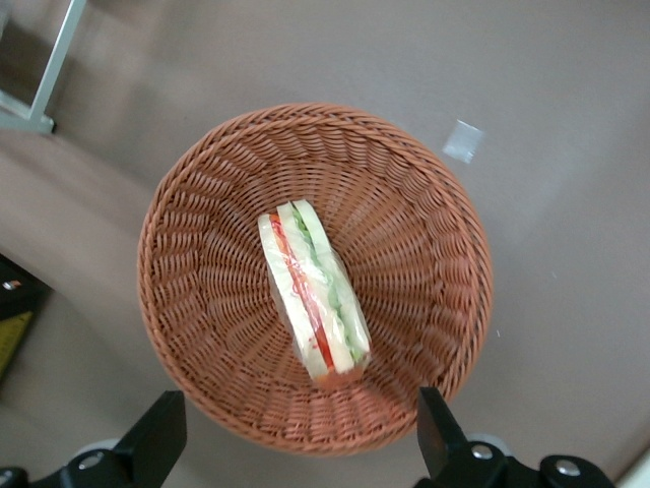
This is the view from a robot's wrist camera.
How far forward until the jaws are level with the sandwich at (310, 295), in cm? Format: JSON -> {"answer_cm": 11.7}
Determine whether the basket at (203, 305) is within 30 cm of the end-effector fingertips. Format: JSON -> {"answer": true}
